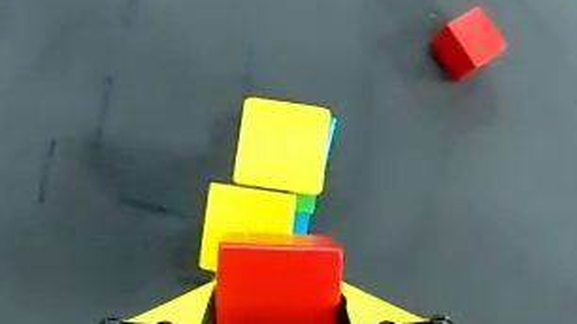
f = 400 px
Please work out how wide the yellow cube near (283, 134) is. About 31 millimeters.
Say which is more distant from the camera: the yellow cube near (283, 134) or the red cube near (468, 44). The red cube.
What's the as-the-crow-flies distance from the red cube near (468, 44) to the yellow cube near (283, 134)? About 137 millimeters.
